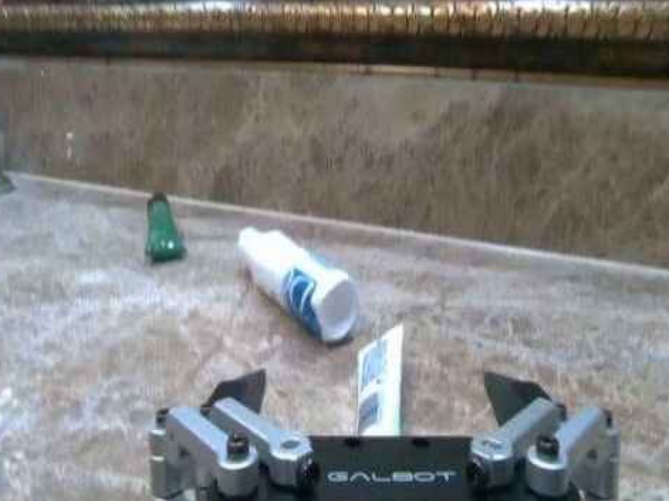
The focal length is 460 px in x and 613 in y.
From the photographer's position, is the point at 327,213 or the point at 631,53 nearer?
the point at 631,53

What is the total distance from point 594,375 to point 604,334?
0.050 metres

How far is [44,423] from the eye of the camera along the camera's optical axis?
0.264 meters

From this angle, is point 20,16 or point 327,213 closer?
point 327,213

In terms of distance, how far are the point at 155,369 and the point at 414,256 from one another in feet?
0.804

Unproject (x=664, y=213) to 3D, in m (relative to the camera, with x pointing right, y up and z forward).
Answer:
(0.298, 0.025, 0.404)

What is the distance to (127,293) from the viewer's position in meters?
0.388

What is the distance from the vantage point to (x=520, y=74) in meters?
0.421

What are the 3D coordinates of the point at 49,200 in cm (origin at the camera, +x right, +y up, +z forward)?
(-36.0, 4.7, 59.3)

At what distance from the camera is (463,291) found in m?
0.388

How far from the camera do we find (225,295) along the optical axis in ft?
1.262

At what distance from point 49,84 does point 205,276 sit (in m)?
0.387

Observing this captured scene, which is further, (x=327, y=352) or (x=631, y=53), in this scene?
(x=631, y=53)

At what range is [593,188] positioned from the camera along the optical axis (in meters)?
0.421

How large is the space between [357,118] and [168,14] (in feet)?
0.780

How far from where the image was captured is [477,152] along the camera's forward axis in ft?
1.478

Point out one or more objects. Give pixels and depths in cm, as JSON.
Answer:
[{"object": "green tube", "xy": [161, 230], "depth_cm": 46.0}, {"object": "white-and-blue tube", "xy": [298, 283], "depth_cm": 32.9}, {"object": "flat white tube", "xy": [382, 379], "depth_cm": 26.1}]

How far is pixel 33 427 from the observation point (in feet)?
0.859
